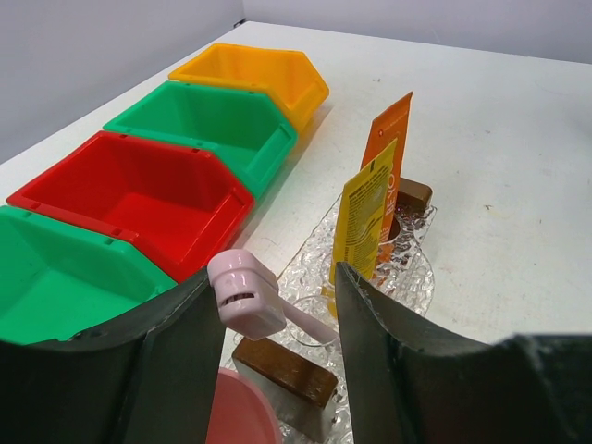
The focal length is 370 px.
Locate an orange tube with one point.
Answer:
(387, 139)

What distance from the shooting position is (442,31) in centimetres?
69.6

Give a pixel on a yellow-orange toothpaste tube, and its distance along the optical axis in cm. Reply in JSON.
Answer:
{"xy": [364, 217], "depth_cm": 19.8}

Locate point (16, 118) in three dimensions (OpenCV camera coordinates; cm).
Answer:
(-41.1, -15.9, 53.2)

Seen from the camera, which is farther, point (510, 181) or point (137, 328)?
point (510, 181)

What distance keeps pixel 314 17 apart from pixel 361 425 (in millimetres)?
875

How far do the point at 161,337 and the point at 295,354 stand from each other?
13.6 centimetres

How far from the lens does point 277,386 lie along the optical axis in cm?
19.2

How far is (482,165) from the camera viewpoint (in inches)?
17.01

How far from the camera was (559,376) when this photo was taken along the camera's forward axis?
0.03 meters

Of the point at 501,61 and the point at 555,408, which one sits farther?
the point at 501,61

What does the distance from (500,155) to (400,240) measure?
0.26 metres

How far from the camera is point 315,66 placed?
650mm

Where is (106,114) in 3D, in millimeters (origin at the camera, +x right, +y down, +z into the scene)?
(-295, -176, 569)

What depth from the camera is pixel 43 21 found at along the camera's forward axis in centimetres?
52.1

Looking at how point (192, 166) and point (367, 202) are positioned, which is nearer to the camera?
point (367, 202)

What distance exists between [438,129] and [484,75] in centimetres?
19.0

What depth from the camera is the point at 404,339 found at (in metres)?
0.07

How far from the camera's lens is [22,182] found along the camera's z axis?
1.503 feet

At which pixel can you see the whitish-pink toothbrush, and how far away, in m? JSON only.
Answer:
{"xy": [245, 295], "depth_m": 0.112}
